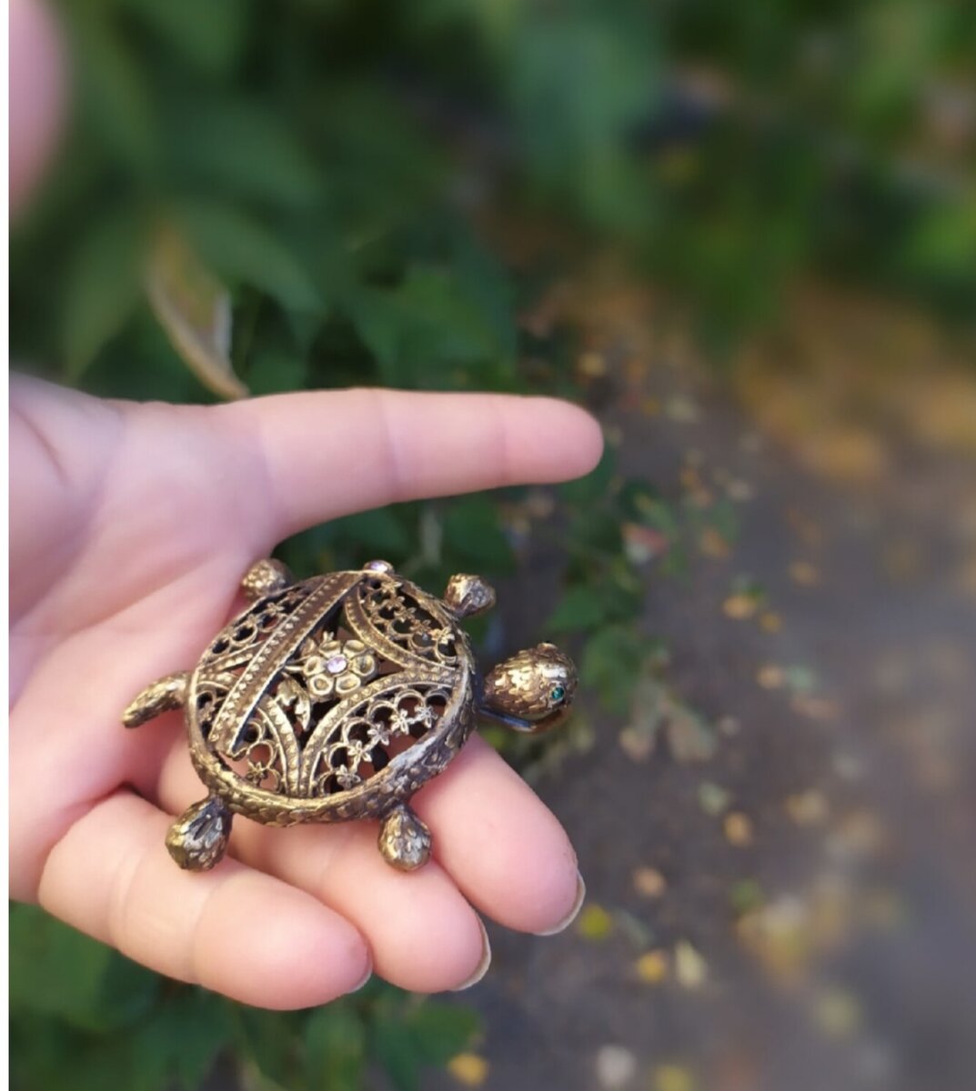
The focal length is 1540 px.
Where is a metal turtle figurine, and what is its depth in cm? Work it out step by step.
Pixel: (342, 705)
Opposite edges: (125, 725), (555, 645)
Size in the image = sqrt((555 - 125)**2 + (725 - 645)**2) = 437 px
Physical size ~ 6.5 cm
Depth = focal length * physical size / size in the image = 1540 * 6.5 / 437 = 22.9 cm
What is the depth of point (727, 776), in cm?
29.0
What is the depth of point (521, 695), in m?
0.233
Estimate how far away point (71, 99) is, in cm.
22.3
